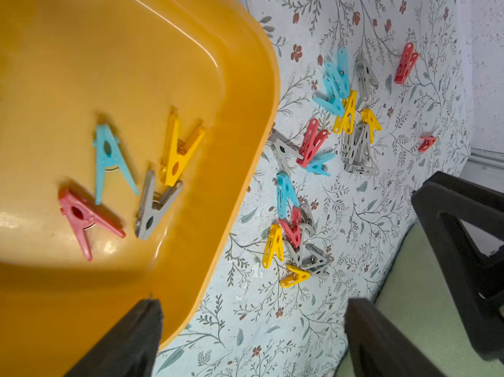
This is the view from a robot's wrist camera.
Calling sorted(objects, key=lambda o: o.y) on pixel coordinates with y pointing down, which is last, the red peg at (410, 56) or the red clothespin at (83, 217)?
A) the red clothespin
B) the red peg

A

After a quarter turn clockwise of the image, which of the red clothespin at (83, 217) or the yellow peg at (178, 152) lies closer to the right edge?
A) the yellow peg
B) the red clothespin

A

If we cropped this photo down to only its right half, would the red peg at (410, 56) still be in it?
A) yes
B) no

A

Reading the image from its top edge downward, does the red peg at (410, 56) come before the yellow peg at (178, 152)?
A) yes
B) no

A

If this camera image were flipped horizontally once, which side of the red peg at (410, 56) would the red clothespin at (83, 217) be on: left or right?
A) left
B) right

B

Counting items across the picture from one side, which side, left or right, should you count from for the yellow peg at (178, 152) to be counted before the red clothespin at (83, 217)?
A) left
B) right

B

